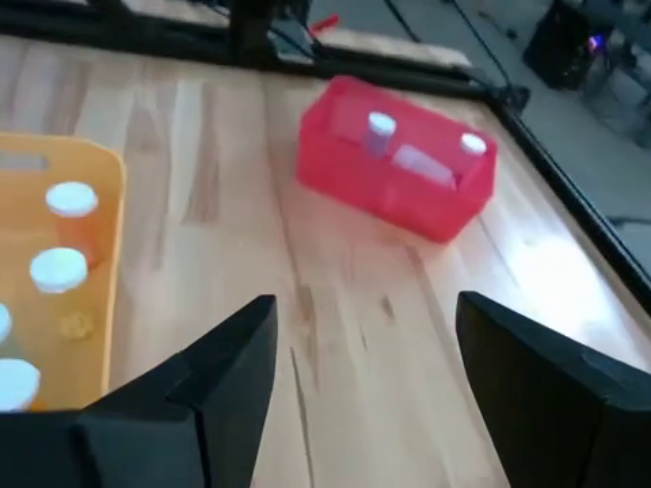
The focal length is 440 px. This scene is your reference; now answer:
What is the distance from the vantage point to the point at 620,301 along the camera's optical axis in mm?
428

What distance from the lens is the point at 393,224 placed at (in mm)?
427

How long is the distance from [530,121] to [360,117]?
258.7cm

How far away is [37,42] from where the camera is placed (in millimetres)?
495

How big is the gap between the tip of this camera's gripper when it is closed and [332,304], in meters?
0.24

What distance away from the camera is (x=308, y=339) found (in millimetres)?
320

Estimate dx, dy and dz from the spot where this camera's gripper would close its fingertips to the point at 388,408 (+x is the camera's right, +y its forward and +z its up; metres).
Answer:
(0.029, 0.188, -0.093)

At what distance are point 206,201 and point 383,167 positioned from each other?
15.7 cm

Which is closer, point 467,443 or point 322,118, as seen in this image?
point 467,443

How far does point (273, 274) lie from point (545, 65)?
3.46m

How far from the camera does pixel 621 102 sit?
3.20 metres

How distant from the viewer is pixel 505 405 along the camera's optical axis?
0.280ft

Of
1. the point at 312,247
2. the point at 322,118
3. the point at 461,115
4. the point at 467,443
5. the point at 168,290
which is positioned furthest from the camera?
the point at 461,115

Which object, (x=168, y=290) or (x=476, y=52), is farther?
(x=476, y=52)

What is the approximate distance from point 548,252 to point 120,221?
40.3 cm

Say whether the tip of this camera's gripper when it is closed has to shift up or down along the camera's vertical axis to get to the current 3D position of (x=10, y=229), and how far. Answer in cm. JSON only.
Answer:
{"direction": "up", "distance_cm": 2.8}

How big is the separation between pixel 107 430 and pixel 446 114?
636mm

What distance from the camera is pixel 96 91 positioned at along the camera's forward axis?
0.46 meters

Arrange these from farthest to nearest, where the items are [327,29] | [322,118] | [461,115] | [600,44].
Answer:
[600,44] > [327,29] > [461,115] > [322,118]

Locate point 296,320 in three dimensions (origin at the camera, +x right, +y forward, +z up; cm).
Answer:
(-2.1, 32.9, -5.6)

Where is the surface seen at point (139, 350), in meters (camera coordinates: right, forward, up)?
(-0.119, 0.285, -0.068)

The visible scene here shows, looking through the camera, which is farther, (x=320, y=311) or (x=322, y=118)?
(x=322, y=118)

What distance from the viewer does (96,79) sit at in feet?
1.56

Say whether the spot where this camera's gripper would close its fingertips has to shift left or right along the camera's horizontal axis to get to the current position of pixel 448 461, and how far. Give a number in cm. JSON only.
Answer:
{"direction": "right", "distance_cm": 6.6}

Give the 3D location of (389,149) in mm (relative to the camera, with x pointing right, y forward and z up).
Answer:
(72, 490, 105)

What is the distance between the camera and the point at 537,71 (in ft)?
10.47
